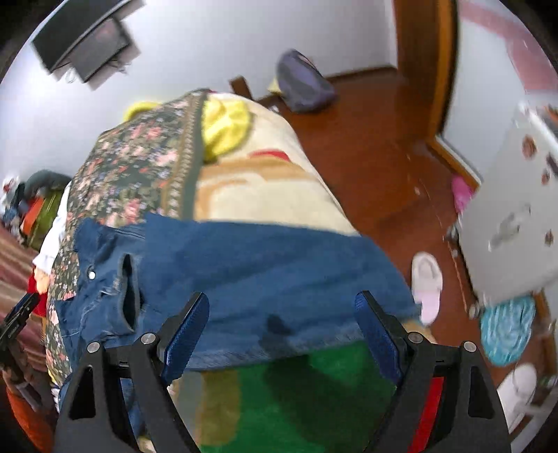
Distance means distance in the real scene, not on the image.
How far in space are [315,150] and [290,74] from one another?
24.77 inches

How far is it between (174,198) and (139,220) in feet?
0.312

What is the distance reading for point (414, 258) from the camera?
0.663 metres

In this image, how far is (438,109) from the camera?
25.45 inches

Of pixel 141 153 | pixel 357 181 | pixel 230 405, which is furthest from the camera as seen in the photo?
pixel 357 181

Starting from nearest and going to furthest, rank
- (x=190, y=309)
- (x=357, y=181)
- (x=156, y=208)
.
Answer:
(x=190, y=309) → (x=156, y=208) → (x=357, y=181)

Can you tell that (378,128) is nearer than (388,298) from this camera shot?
No

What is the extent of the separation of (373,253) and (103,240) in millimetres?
453

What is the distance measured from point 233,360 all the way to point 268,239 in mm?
117

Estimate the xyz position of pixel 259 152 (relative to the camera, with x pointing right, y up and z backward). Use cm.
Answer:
(-4.1, 16.6, -40.6)

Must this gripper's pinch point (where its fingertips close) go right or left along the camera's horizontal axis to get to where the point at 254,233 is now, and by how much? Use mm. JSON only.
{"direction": "left", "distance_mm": 27}

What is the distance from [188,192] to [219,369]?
231 mm

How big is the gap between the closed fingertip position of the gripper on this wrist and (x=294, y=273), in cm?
6.7

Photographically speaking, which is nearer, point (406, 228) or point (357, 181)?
point (406, 228)

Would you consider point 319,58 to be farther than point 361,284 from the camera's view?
Yes

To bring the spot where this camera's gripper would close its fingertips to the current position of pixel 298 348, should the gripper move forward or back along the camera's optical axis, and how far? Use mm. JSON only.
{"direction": "forward", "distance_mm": 21}

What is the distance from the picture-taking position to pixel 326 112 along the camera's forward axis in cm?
120.2

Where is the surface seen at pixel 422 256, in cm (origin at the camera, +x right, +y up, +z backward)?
(51.8, -7.8, -65.2)

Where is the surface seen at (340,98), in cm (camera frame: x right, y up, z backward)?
(42.9, 98.2, -125.9)

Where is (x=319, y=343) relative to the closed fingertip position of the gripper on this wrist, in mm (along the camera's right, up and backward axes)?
(29, -49, -22)

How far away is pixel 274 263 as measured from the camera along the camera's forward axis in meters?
0.201

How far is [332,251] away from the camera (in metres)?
0.212

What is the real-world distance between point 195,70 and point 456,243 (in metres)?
1.747

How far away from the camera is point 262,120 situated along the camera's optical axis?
1.570 feet

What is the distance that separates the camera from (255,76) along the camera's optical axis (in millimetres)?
1219

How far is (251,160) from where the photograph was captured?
0.331 meters

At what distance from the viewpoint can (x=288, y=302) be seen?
176mm
